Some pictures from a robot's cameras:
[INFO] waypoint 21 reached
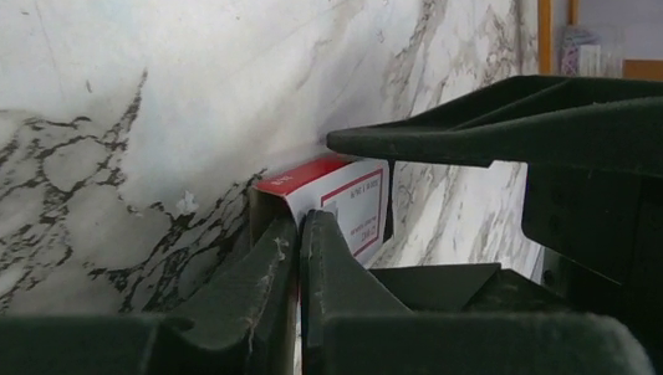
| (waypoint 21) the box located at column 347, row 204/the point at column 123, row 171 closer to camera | the point at column 123, row 171 |
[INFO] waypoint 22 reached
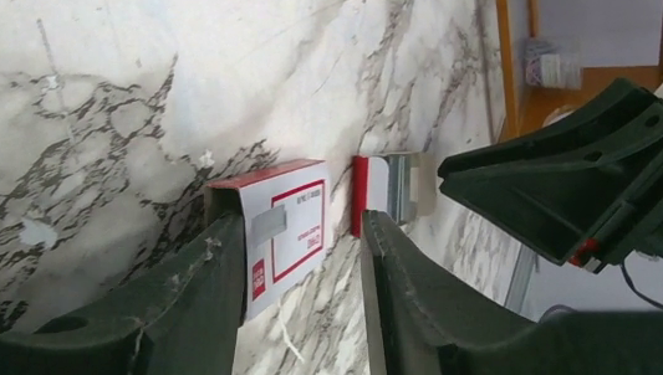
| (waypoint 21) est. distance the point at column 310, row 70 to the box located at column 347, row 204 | 4.3cm |
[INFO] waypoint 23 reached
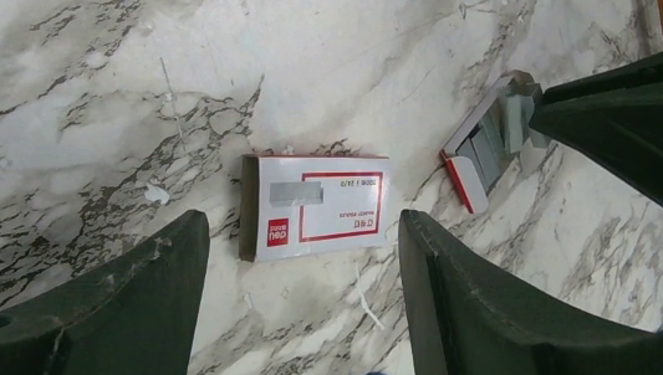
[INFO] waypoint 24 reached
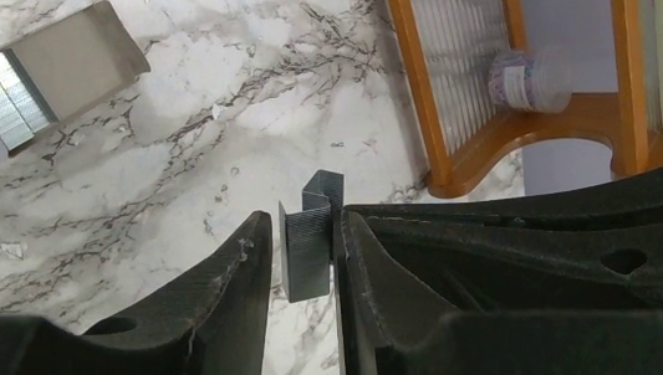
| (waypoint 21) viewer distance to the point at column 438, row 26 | 25.9cm |
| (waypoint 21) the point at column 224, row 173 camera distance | 13.4cm |
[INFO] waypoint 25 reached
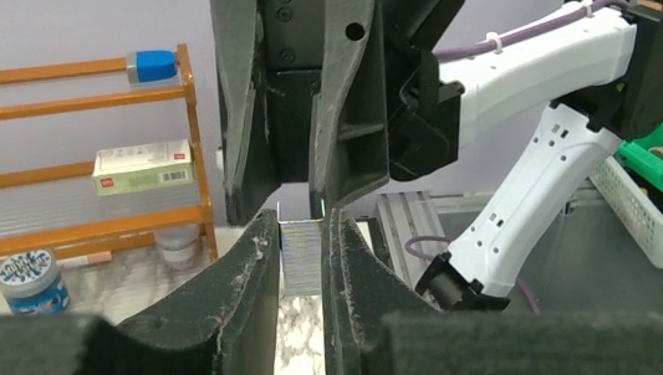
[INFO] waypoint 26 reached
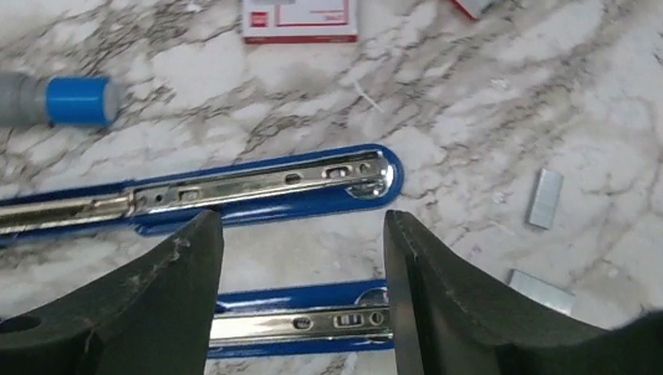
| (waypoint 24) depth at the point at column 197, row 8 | 28.6cm |
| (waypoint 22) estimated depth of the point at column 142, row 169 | 13.9cm |
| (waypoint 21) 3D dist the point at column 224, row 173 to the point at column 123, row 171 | 3.1cm |
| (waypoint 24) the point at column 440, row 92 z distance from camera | 44.9cm |
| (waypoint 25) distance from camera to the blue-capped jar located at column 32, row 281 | 62.3cm |
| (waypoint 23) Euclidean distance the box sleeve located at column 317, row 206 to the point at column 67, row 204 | 9.0cm |
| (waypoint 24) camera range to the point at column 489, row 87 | 48.6cm |
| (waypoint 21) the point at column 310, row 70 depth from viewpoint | 16.2cm |
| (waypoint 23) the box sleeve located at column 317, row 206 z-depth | 21.2cm |
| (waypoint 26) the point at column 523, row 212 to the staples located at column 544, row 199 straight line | 1.4cm |
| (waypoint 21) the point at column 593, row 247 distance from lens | 17.2cm |
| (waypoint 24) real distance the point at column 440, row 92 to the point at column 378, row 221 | 31.9cm |
